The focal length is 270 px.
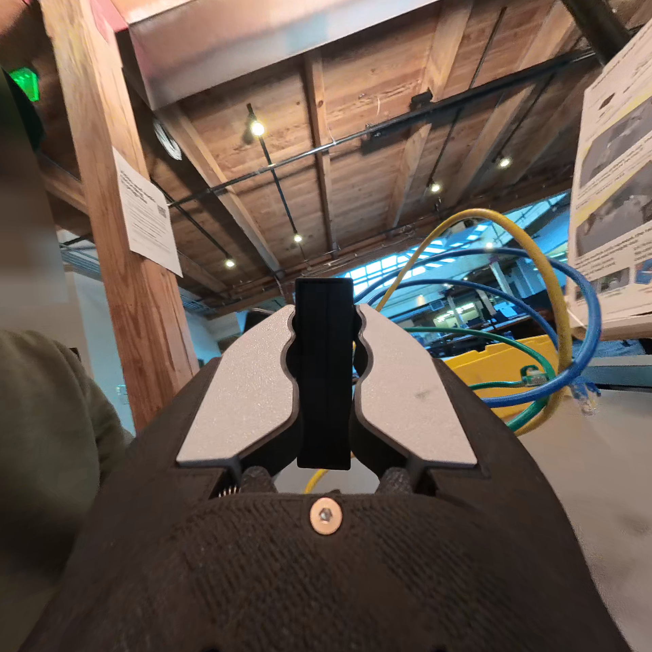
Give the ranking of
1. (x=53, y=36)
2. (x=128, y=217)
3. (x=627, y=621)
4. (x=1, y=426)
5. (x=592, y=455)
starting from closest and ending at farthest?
(x=627, y=621) < (x=1, y=426) < (x=592, y=455) < (x=128, y=217) < (x=53, y=36)

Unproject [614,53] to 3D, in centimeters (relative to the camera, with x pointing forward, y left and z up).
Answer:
(59.3, -62.4, 59.1)

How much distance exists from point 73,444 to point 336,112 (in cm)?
358.1

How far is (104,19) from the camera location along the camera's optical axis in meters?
1.339

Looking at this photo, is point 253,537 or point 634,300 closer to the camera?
point 253,537

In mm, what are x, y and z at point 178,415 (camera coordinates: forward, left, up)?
(73, 40, -24)

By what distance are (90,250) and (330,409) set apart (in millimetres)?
4235

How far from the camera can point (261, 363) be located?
0.091m

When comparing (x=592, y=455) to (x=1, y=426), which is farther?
(x=592, y=455)

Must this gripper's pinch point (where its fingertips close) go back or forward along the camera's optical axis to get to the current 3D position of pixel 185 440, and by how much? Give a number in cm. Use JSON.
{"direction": "back", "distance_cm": 7.8}

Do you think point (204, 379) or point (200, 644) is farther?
point (204, 379)

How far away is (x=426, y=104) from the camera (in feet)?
9.591

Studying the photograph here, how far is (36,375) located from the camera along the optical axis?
31.1 cm

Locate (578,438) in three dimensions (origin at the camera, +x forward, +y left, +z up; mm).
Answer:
(314, -290, -129)

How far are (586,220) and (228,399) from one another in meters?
0.570

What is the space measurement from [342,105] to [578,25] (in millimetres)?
2787

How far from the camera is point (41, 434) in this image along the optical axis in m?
0.278

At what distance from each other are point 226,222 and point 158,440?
4.436 m

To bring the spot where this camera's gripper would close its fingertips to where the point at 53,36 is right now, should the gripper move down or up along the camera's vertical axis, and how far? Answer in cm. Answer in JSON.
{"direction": "up", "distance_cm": 123.9}

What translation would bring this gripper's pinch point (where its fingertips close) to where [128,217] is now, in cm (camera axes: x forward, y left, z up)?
(81.7, 69.5, 37.2)

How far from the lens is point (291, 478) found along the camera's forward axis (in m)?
0.523

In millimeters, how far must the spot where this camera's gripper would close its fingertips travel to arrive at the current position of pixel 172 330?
996

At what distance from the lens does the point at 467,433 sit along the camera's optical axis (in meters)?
0.069

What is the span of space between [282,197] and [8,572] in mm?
4090

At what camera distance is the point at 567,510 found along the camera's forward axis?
215mm

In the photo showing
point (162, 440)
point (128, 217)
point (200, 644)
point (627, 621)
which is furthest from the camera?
point (128, 217)

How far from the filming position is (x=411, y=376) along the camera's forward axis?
0.086 meters
